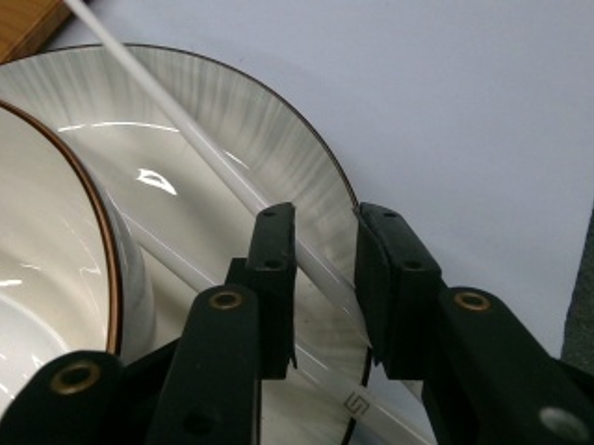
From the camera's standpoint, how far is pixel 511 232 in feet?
0.507

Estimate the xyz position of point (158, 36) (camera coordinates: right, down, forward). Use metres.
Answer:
(-0.065, -0.088, 0.189)

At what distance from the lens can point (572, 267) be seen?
0.490 feet

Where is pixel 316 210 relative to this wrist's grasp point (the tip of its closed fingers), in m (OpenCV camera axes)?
(-0.001, -0.010, 0.011)

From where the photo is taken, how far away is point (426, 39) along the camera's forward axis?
0.189 metres

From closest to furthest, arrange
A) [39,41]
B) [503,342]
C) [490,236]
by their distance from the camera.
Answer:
[503,342] < [490,236] < [39,41]

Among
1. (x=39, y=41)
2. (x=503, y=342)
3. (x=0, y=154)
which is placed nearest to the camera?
(x=503, y=342)

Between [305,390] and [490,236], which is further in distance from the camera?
[490,236]

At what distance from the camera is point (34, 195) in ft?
0.354

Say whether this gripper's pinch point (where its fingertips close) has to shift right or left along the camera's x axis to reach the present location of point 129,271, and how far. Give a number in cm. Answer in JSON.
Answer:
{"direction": "left", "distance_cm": 3.8}

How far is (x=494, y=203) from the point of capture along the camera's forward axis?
0.159 meters

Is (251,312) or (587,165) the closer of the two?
(251,312)

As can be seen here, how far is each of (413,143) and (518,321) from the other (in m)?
0.114

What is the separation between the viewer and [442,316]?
0.070 meters

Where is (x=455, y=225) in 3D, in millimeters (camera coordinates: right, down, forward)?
(61, 1, 155)

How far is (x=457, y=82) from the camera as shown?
18.0 cm

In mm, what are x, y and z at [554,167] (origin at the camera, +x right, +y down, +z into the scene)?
(105, -22, 165)

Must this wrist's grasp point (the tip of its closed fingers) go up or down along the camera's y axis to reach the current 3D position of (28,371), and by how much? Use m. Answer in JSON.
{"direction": "down", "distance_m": 0.032}

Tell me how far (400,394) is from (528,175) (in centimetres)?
10.4

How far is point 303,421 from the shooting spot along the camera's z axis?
0.115 meters

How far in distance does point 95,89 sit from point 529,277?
0.579 ft

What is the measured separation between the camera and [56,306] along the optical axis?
11.4 centimetres

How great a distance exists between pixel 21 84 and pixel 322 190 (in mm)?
118

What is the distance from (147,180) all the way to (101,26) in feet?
0.296

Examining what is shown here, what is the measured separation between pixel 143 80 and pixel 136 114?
1.4cm

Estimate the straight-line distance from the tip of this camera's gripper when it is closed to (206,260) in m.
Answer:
0.047
